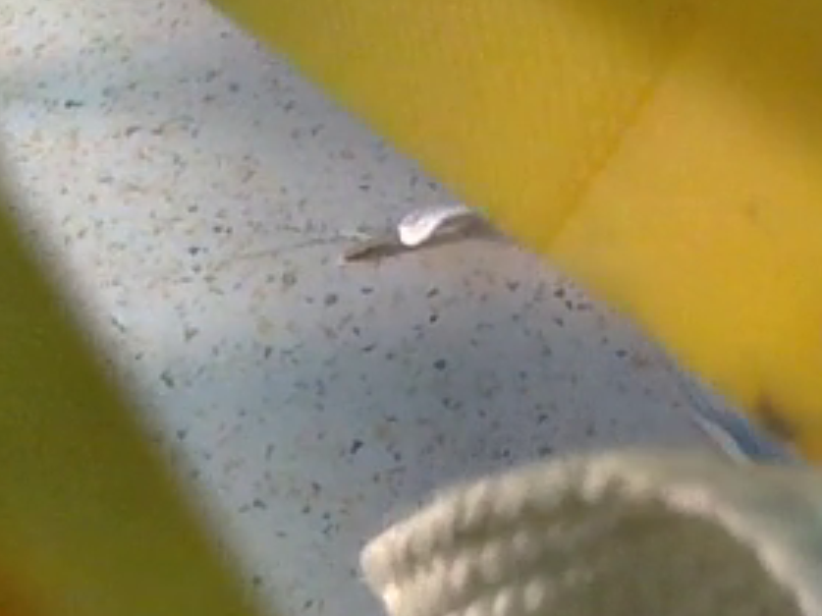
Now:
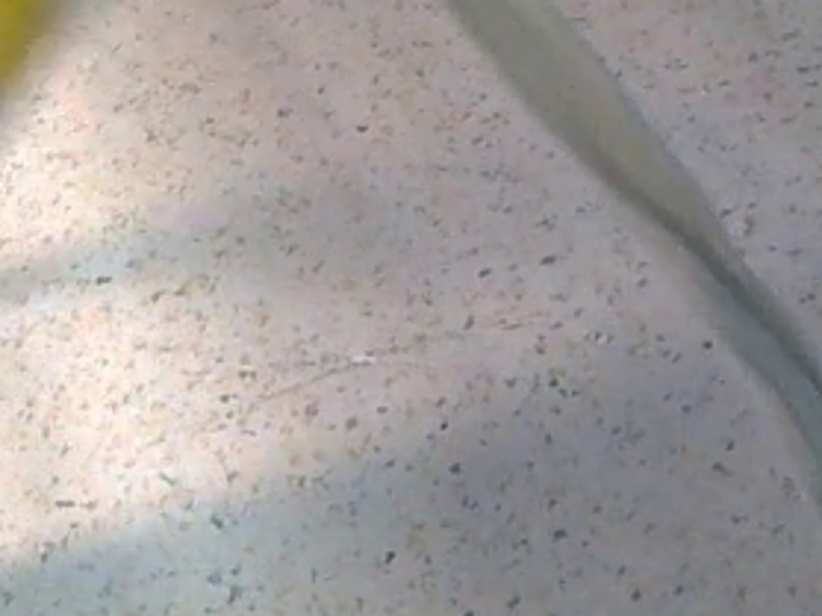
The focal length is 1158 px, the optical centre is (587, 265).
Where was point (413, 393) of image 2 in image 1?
[404, 278]
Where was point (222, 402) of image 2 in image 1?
[190, 254]
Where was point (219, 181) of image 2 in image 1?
[218, 21]
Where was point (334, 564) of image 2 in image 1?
[293, 443]
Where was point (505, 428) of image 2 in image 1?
[500, 332]
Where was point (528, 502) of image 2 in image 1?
[516, 412]
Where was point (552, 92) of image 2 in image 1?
out of view
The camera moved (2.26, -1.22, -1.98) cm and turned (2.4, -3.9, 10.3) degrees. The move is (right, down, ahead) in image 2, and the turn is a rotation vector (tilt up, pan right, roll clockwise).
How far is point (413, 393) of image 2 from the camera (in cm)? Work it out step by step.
In image 1: (404, 278)
Lens distortion: small
Corrected for the turn = (404, 278) rotated by (-2.4, 3.9, -10.3) degrees = (493, 351)
Shift in x = 493 − 413 = 80 px
Pixels from centre = 493 − 587 = -94 px
Depth = (focal length × move right − pixels from centre × move ahead) ÷ shift = (1158 × 2.26 − (-94) × (-1.98)) ÷ 80 = (2617.08 − 186.12) ÷ 80 = 2430.96 ÷ 80 = 30.4 cm
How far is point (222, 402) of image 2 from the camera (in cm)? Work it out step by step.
In image 1: (190, 254)
Lens distortion: small
Corrected for the turn = (190, 254) rotated by (-2.4, 3.9, -10.3) degrees = (284, 365)
Shift in x = 284 − 222 = 62 px
Pixels from centre = 284 − 587 = -303 px
Depth = (focal length × move right − pixels from centre × move ahead) ÷ shift = (1158 × 2.26 − (-303) × (-1.98)) ÷ 62 = (2617.08 − 599.94) ÷ 62 = 2017.14 ÷ 62 = 32.5 cm
